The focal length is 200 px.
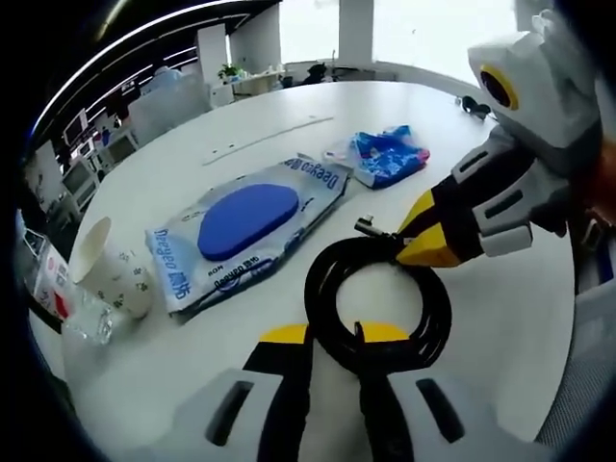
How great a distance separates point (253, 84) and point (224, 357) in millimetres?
4558

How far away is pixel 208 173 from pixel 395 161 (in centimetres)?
27.7

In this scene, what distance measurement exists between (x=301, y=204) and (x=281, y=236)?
0.044 metres

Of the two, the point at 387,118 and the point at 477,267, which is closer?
the point at 477,267

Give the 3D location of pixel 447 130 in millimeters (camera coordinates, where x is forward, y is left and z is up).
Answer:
(402, -305, 272)

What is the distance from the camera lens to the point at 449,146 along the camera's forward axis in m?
0.330

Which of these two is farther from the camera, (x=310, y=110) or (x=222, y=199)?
(x=310, y=110)

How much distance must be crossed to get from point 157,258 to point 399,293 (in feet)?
0.693

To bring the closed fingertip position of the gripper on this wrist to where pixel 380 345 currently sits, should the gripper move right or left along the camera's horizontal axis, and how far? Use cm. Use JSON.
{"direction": "right", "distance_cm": 2.6}

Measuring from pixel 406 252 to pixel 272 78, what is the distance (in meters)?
3.543

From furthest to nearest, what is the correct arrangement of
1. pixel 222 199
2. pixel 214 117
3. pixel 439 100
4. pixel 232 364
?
1. pixel 439 100
2. pixel 214 117
3. pixel 222 199
4. pixel 232 364

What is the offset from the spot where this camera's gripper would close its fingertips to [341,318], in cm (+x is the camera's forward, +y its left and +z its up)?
(1.1, -1.2, -0.6)

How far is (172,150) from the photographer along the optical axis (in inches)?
14.79

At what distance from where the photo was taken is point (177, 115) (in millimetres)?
700

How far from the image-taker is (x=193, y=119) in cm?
58.2

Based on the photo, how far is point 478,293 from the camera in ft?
0.452

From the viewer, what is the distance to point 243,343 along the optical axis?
0.121 meters

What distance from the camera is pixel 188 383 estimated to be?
0.310 ft

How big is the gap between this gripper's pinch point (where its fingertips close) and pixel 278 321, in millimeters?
34

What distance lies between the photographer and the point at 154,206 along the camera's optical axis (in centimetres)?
22.8

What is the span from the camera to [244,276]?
0.147 metres

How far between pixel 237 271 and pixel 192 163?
29.4cm

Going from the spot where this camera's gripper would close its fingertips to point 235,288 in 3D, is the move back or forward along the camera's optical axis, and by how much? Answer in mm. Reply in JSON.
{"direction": "forward", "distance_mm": 22}

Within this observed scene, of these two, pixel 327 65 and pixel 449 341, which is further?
pixel 327 65

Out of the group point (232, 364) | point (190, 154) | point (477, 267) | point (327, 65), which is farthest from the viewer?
point (327, 65)

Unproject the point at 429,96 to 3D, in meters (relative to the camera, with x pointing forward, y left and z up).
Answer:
(0.789, -0.543, 0.744)

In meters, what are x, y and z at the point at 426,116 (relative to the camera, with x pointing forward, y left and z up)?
(0.471, -0.292, 0.353)
